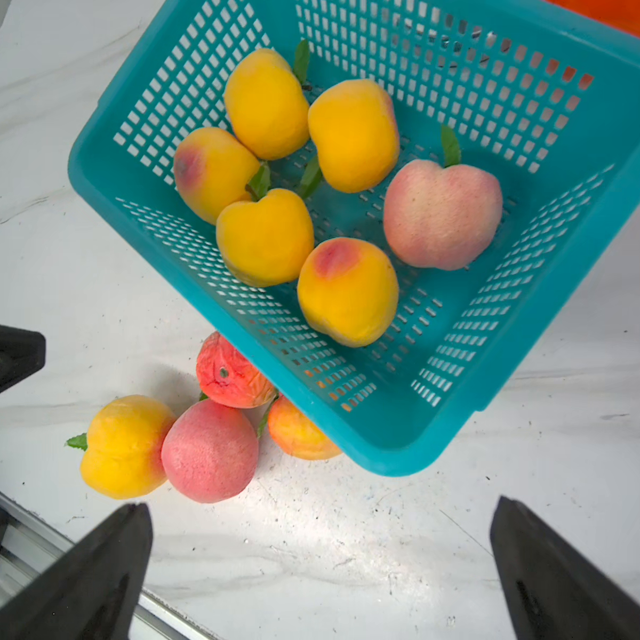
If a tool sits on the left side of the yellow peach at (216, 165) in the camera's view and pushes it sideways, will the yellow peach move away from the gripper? No.
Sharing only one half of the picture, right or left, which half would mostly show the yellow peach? Left.
